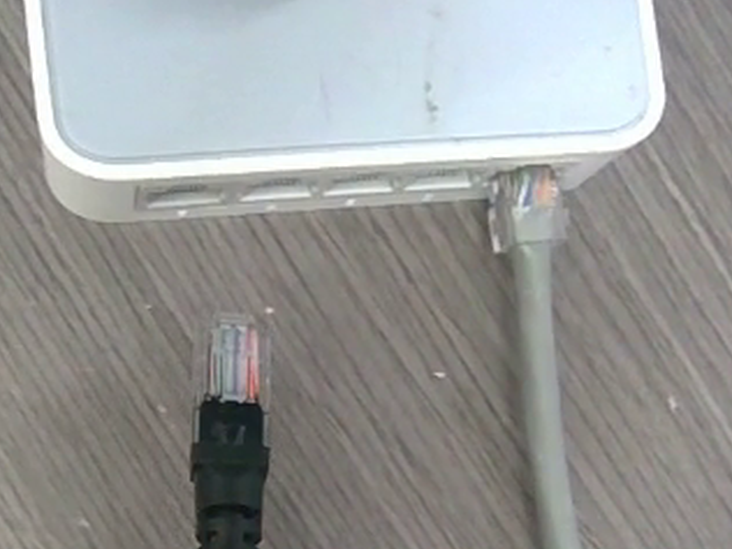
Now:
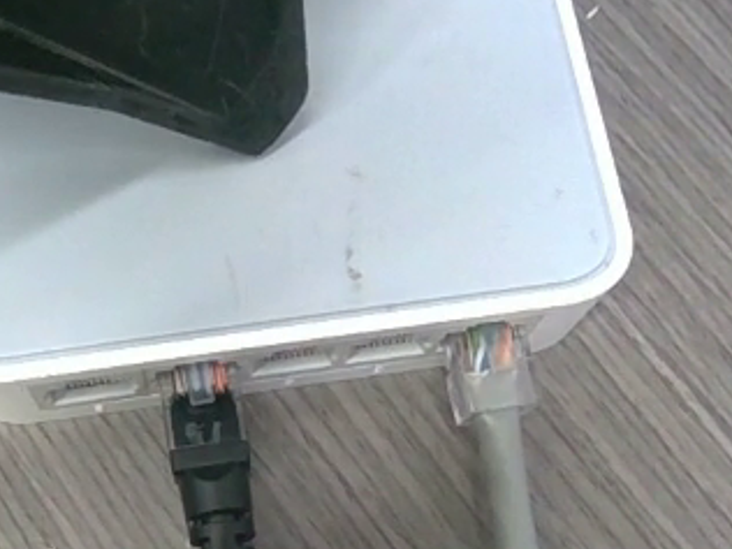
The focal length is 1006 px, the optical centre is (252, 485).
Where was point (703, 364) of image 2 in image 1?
[707, 191]
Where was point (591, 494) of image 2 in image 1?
[606, 295]
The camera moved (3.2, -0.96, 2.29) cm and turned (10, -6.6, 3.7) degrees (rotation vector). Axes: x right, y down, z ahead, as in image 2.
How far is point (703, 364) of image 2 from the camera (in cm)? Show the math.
Same point in image 1: (707, 191)
Lens distortion: small
With the camera's turn undone = (707, 191) rotated by (-10, 6.6, -3.7) degrees = (819, 330)
Parallax in x = 819 - 703 = 116 px
Pixels from centre = 819 - 252 = 567 px
Depth = (focal length × move right - pixels from centre × move ahead) / parallax = (1006 × 3.2 - 567 × 2.29) / 116 = (3219.2 - 1298.43) / 116 = 1920.77 / 116 = 16.6 cm
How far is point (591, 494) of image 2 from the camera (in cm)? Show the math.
Same point in image 1: (606, 295)
Lens distortion: small
With the camera's turn undone = (606, 295) rotated by (-10, 6.6, -3.7) degrees = (726, 441)
Parallax in x = 726 - 591 = 135 px
Pixels from centre = 726 - 252 = 474 px
Depth = (focal length × move right - pixels from centre × move ahead) / parallax = (1006 × 3.2 - 474 × 2.29) / 135 = (3219.2 - 1085.46) / 135 = 2133.74 / 135 = 15.8 cm
